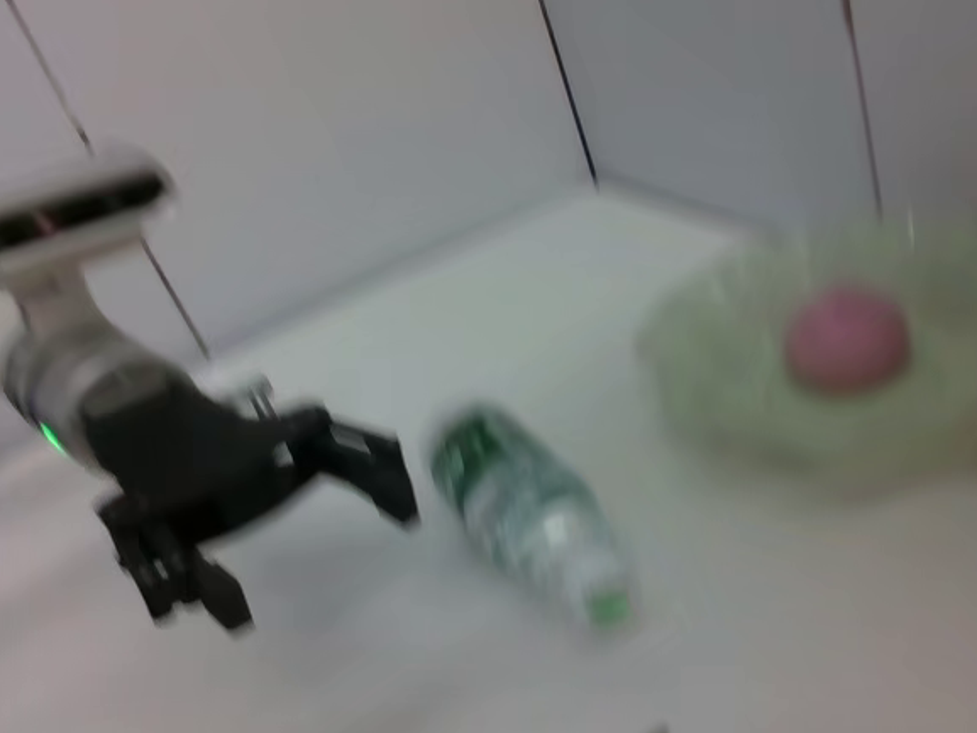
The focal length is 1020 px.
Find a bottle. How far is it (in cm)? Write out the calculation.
Location: (527, 512)
Edges: (498, 564), (577, 475)
Size in the image = √((577 − 498)² + (564 − 475)²) = 119 px
Physical size ≈ 5.6 cm
Distance = focal length × physical size / size in the image = 1020 × 5.6 / 119 = 48.0 cm
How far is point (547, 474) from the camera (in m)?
0.480
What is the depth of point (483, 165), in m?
0.941
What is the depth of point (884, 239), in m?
0.585
